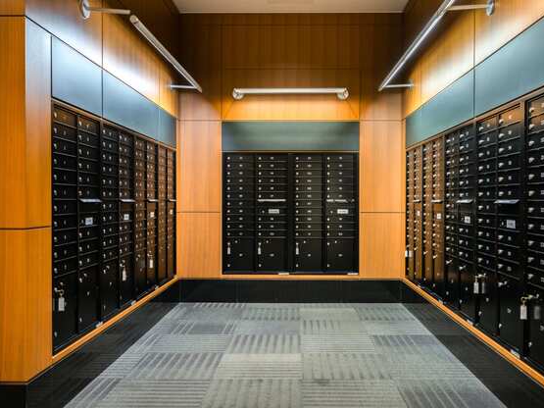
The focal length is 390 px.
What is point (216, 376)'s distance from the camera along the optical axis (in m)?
3.05

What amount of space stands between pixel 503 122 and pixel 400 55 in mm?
2976

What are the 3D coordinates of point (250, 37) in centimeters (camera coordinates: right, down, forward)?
(-29, -228, 533)

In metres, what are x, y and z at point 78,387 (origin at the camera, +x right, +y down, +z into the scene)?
(-1.39, 1.32, 2.84)

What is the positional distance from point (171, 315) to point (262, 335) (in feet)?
4.58

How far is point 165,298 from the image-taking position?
4798 mm

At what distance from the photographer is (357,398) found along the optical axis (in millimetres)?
2650

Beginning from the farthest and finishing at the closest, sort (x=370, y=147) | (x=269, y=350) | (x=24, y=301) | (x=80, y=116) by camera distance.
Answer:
(x=370, y=147) → (x=269, y=350) → (x=80, y=116) → (x=24, y=301)

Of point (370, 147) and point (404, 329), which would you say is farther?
point (370, 147)

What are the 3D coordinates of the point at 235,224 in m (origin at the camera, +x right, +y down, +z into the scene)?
(-0.50, 0.28, 5.42)

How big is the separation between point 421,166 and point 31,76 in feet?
12.3

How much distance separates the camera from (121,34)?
11.4 feet

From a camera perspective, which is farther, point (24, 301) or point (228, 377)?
point (228, 377)

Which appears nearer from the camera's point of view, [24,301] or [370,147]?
[24,301]

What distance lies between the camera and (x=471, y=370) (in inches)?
119

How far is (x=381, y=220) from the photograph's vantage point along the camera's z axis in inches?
209

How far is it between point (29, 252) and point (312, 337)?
2.63 m

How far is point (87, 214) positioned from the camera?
292 cm

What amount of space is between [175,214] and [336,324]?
2556 mm

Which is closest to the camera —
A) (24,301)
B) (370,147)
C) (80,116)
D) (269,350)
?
(24,301)

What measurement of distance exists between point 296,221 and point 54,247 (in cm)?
335

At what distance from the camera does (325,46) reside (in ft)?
17.3

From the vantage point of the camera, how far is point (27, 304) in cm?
226
